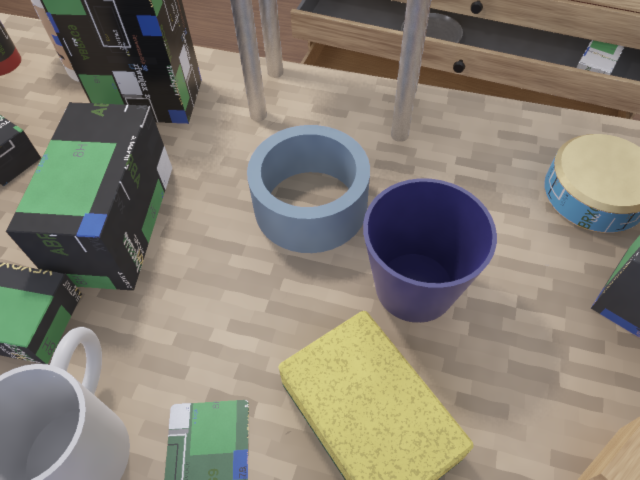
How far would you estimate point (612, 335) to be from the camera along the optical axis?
40.3 cm

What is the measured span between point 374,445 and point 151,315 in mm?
197

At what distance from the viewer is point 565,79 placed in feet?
3.954

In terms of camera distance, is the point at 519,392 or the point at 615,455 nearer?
the point at 615,455

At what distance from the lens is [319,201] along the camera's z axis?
47.7cm

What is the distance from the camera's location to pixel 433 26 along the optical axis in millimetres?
1383

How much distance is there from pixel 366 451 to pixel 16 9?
213.4 cm

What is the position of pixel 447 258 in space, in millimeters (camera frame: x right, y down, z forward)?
(99, 14, 424)

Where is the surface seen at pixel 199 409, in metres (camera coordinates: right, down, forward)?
(-0.083, 0.117, 0.378)

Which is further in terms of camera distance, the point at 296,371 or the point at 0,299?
the point at 0,299

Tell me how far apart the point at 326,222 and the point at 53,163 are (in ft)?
0.680

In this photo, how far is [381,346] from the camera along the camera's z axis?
0.365 m

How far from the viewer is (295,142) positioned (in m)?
0.461

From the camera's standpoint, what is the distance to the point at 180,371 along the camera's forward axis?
0.394 meters

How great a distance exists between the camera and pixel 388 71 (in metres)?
1.552

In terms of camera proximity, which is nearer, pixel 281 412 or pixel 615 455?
pixel 615 455

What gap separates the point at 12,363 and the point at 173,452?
0.142 meters

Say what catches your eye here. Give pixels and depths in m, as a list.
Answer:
- cup [426,246]: 0.431 m
- mug [53,420]: 0.373 m
